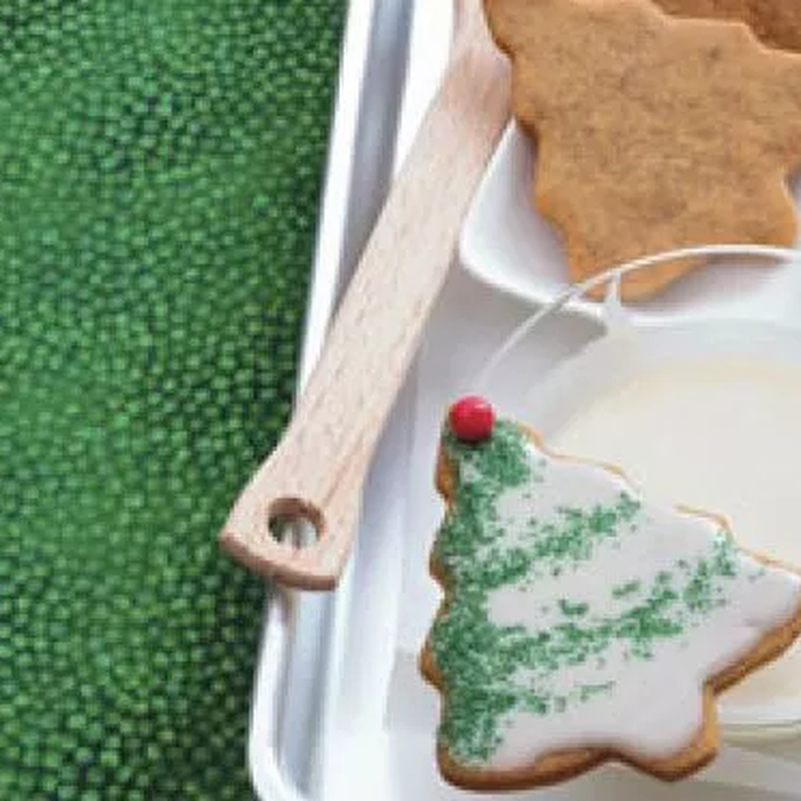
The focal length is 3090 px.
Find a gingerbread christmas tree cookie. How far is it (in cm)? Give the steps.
Pixel: (585, 617)
Opposite edges: (443, 527), (714, 694)
Size in the image = √((714 - 443)² + (694 - 527)²) = 318 px
Actual size ≈ 7.1 cm
Depth = focal length × actual size / size in the image = 3090 × 7.1 / 318 = 69.0 cm
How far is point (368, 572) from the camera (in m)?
0.78
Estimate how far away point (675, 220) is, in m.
0.78
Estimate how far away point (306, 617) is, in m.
0.77
